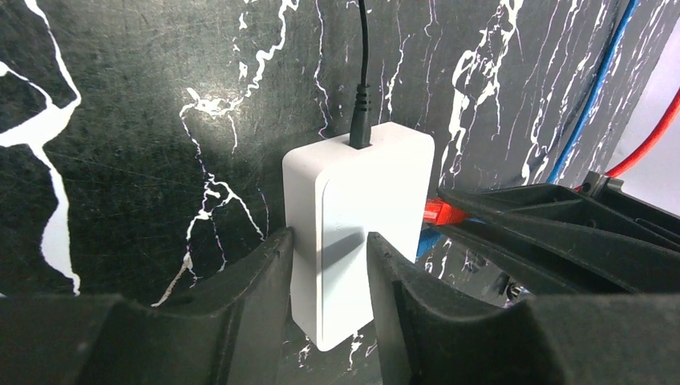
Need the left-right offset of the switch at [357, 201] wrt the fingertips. Something like 0.5 inches to the right.
